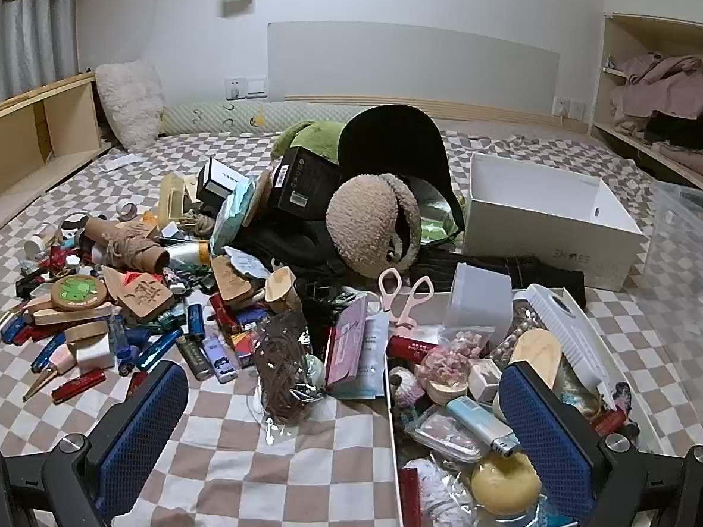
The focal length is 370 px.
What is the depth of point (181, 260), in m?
0.559
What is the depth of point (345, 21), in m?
1.138
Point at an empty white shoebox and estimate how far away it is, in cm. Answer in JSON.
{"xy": [551, 219], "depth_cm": 49.3}
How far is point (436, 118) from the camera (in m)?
1.338
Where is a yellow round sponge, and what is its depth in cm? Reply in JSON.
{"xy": [506, 483], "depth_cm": 22.2}
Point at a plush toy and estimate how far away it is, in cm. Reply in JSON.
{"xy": [372, 225], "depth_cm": 49.9}
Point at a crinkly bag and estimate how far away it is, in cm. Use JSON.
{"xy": [286, 373], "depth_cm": 37.1}
